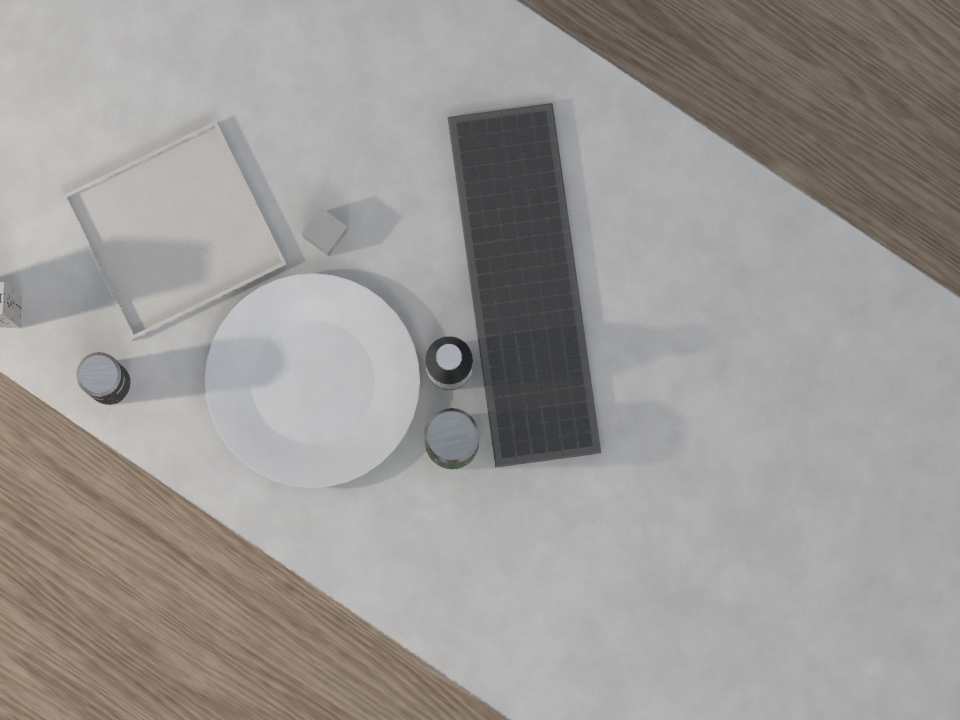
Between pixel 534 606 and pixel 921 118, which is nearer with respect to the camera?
pixel 534 606

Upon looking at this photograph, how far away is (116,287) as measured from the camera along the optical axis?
4.542 m

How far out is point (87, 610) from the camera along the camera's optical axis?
205.39 inches

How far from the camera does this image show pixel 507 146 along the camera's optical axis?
4548 millimetres

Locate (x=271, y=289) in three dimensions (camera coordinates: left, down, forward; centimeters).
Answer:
(25.4, -8.6, 452.3)

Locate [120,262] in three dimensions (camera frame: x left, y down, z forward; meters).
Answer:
(0.440, -0.119, 4.544)

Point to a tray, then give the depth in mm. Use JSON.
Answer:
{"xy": [174, 230], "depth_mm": 4548}

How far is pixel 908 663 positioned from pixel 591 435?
47.4 centimetres

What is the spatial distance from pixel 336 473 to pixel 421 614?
0.200 m

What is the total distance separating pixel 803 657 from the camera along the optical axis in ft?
14.785

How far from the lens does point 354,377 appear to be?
4.532 metres

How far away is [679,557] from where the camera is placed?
451.7 cm

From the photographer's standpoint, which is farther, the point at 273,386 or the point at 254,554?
the point at 254,554

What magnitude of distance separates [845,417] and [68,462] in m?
1.246

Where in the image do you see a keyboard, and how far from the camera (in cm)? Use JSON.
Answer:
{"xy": [524, 285], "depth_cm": 453.2}

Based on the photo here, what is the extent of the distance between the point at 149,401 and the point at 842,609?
2.890 feet

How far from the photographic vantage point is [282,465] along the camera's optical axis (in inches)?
177.54

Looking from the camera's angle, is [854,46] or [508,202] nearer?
[508,202]

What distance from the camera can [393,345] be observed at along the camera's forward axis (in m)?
4.524
